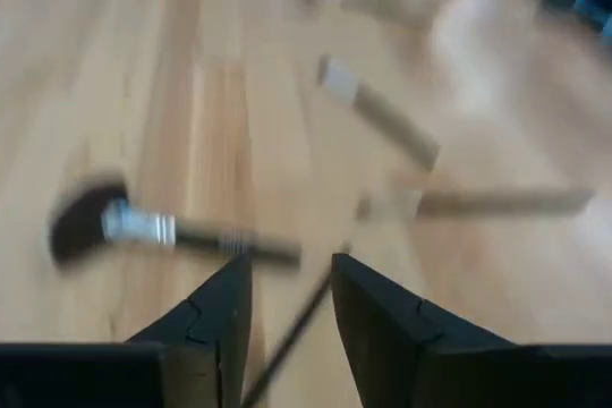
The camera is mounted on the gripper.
(1) Along the gripper's forward direction, how far do the fingertips have left to the makeup brush near x=98, y=221? Answer in cm.
Solution: around 11.7 centimetres
(2) To center the gripper on the makeup brush near x=98, y=221, go left or right?
Solution: left
